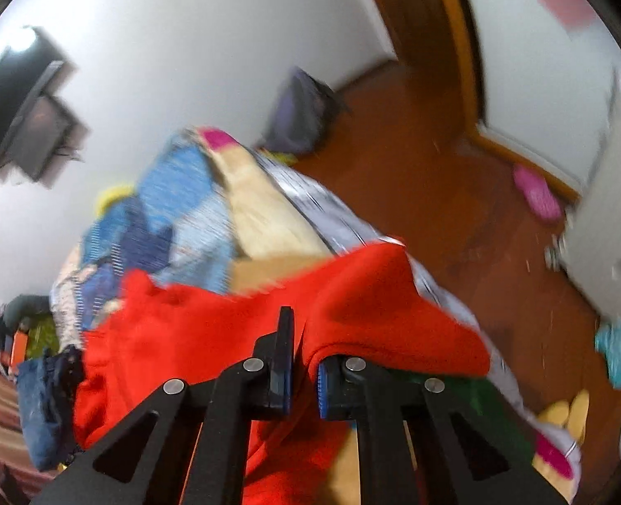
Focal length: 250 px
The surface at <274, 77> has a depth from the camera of 1204 millimeters.
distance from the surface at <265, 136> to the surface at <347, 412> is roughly 1405 millimeters
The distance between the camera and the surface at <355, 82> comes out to 1492 millimeters.
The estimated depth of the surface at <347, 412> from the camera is 64 millimeters.
